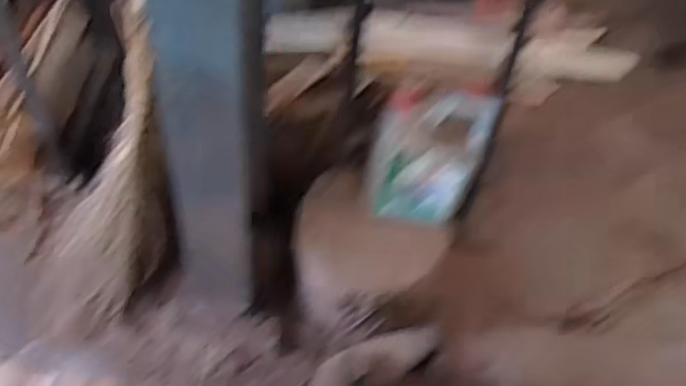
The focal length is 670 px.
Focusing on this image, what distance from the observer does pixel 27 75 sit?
1330 mm

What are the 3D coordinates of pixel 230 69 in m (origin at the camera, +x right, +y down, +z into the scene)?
(-0.160, -0.170, 0.940)

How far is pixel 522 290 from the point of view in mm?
1497

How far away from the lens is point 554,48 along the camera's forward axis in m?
1.279

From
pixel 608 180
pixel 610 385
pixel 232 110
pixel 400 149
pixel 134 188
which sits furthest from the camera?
pixel 608 180

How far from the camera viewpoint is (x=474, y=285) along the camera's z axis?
4.761 feet

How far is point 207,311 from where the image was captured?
137.3 centimetres

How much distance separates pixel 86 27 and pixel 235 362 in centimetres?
86.8

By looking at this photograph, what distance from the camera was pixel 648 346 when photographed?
151.8cm

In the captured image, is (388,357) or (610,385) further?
(610,385)

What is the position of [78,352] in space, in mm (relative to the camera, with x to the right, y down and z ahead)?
(-560, 335, 1328)

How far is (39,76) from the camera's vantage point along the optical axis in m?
1.381

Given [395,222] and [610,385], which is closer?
[395,222]

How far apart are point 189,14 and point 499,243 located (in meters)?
0.868

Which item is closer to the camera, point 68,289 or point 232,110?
point 232,110

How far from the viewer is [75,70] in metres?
1.517

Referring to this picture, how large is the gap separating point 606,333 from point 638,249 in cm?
21.8

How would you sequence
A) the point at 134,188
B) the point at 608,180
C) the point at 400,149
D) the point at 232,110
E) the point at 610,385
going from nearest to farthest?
the point at 232,110
the point at 400,149
the point at 134,188
the point at 610,385
the point at 608,180

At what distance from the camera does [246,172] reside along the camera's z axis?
3.533ft

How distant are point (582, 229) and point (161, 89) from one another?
3.318 feet

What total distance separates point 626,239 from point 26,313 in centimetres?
130.2

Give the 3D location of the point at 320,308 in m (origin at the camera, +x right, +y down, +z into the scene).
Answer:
(-0.047, 0.227, 1.303)

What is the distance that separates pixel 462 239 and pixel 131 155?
700 mm
